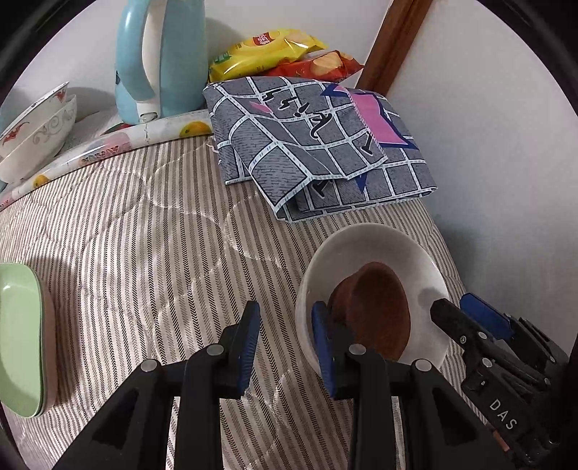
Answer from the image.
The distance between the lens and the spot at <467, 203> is 11.5 inches.
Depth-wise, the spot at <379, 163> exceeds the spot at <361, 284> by 3.9 inches.
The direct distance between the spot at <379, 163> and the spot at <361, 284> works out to 6.8 inches.
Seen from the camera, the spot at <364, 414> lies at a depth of 1.8 inches.
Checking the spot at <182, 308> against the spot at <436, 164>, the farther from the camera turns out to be the spot at <436, 164>.
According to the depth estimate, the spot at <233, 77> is 9.6 inches from the camera.
